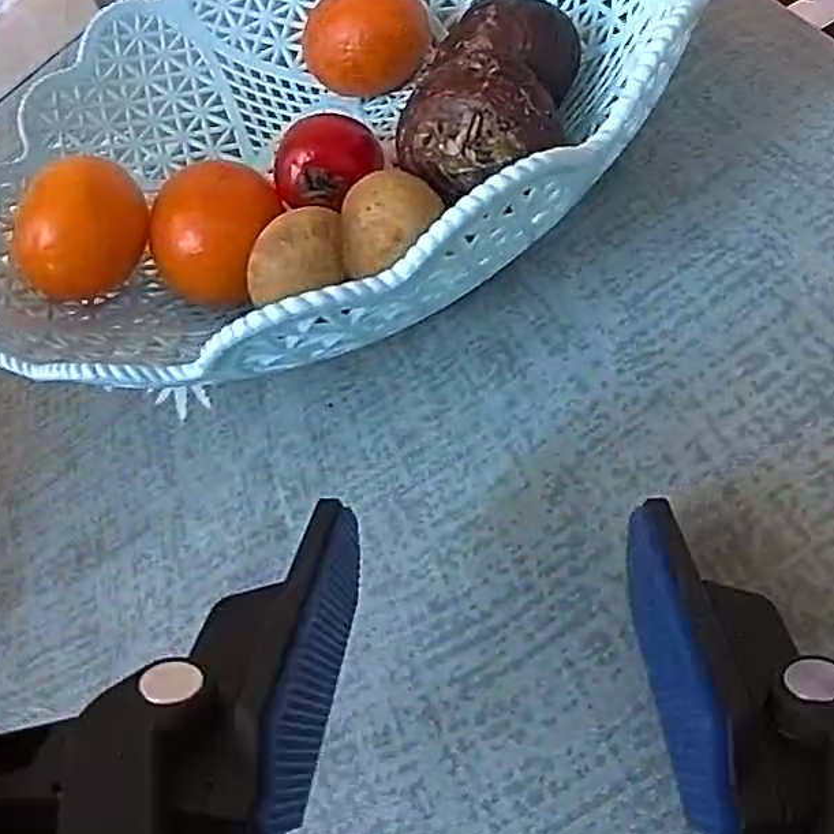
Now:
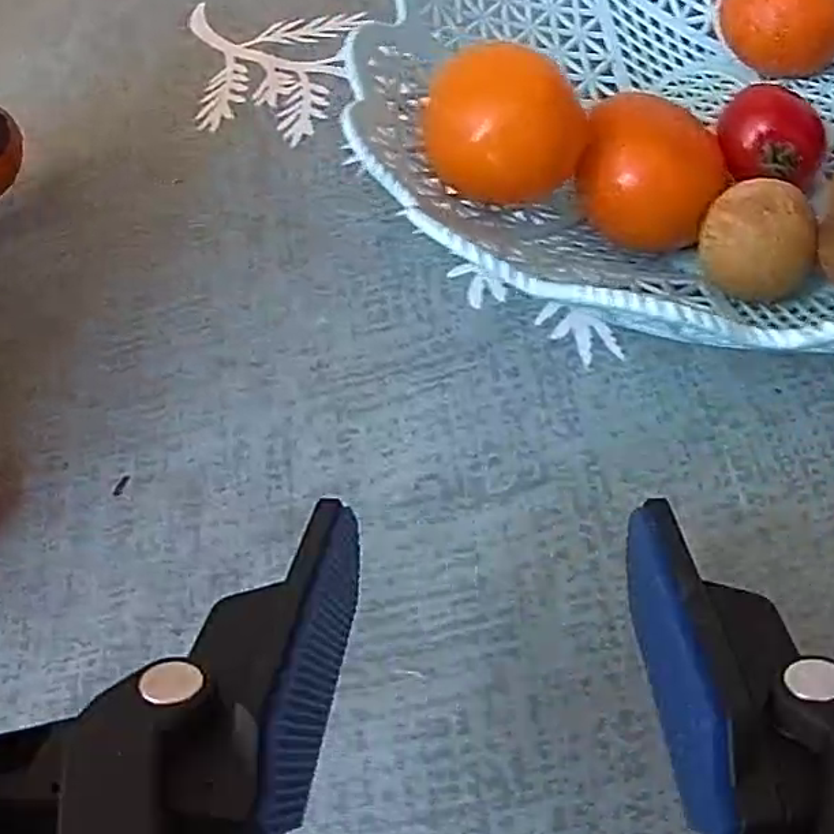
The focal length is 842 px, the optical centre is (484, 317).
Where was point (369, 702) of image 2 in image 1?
hidden
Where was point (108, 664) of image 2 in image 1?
out of view
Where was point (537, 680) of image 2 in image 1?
hidden
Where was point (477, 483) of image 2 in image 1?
[99, 544]
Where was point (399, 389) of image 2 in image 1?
[50, 475]
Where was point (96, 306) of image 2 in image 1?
out of view
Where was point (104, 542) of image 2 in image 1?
out of view
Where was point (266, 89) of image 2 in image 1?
out of view
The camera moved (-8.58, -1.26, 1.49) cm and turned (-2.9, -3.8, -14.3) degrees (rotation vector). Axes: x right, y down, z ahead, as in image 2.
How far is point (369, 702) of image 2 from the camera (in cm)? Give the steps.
Same point in image 1: hidden, so can't triangulate
Depth ≈ 13.8 cm
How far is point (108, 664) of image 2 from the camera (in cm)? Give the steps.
Same point in image 1: out of view, so can't triangulate
Depth ≈ 14.9 cm
